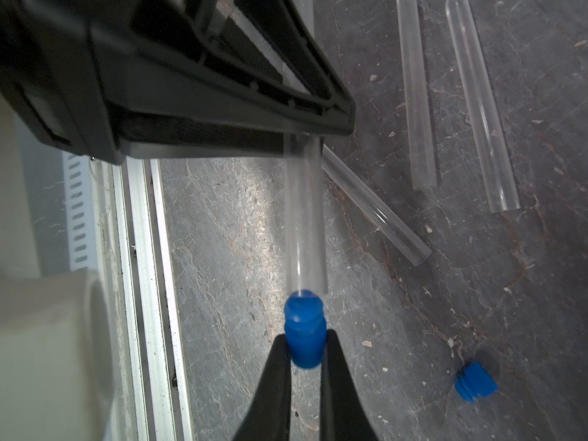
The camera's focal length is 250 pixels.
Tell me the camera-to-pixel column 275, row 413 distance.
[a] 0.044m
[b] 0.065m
[b] 0.065m
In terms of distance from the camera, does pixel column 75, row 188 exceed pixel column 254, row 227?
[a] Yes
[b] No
[a] Yes
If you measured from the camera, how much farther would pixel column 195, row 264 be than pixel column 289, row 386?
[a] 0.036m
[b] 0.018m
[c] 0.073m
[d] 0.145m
[d] 0.145m
